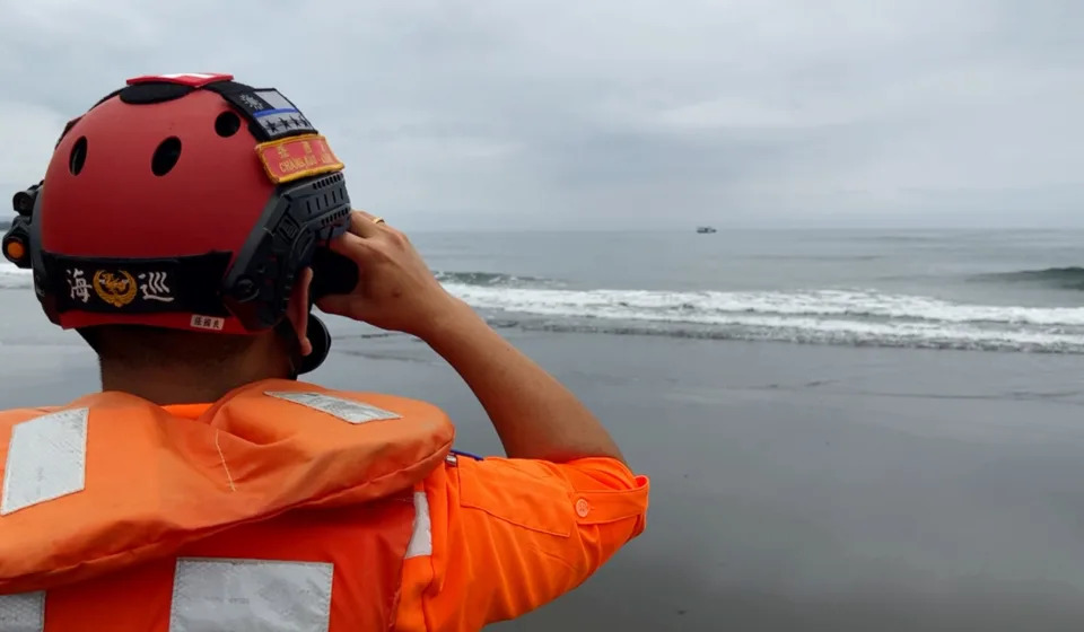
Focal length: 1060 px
Q1. How far is the reflective sticker on helmet located at (183, 78) from me, looking through this camera? (in inches) A rough figure will do. Format: JSON
A1. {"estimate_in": 31}

Q2. Depth check: which is nearer the camera, the spot at (567, 436) or the spot at (263, 313)? Format: JSON
A2. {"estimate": "spot at (263, 313)"}

Q3. please estimate depth for the grey reflective tape located at (337, 406)
(in inches) A rough figure will do. Format: JSON
A3. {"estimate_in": 28}

